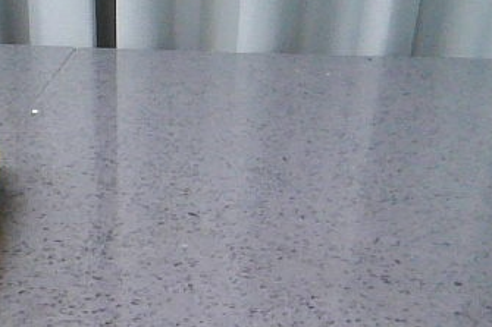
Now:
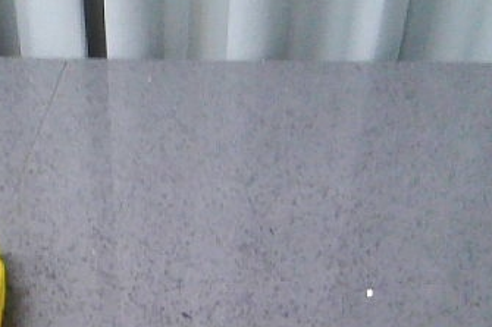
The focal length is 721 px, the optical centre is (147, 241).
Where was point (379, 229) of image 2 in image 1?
[401, 160]
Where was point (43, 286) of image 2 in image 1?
[38, 190]
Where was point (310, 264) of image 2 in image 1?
[328, 182]
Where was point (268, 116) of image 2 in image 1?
[279, 86]
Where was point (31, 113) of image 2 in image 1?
[37, 79]
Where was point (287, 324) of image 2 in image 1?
[304, 223]
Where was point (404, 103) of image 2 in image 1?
[419, 81]
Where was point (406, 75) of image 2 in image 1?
[419, 65]
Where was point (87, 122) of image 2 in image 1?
[93, 85]
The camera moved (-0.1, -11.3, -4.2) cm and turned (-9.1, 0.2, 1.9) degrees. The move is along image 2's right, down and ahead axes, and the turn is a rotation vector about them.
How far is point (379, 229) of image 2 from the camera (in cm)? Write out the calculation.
Match in image 1: (401, 160)
Lens distortion: small
Corrected for the turn = (401, 160) rotated by (9.1, -0.2, -1.9) degrees = (401, 32)
Disparity in y = 32 - 229 = -197 px
Pixels from centre = 32 - 241 = -209 px
Depth = (focal length * move down - pixels from centre * move ahead) / disparity = (721 * (-11.3) - (-209) * (-4.2)) / (-197) = (-8147.3 - 877.8) / (-197) = -9025.1 / (-197) = 45.8 cm
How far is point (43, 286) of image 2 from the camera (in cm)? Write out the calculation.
Match in image 1: (38, 190)
Lens distortion: small
Corrected for the turn = (38, 190) rotated by (9.1, -0.2, -1.9) degrees = (29, 76)
Disparity in y = 76 - 286 = -210 px
Pixels from centre = 76 - 241 = -165 px
Depth = (focal length * move down - pixels from centre * move ahead) / disparity = (721 * (-11.3) - (-165) * (-4.2)) / (-210) = (-8147.3 - 693) / (-210) = -8840.3 / (-210) = 42.1 cm
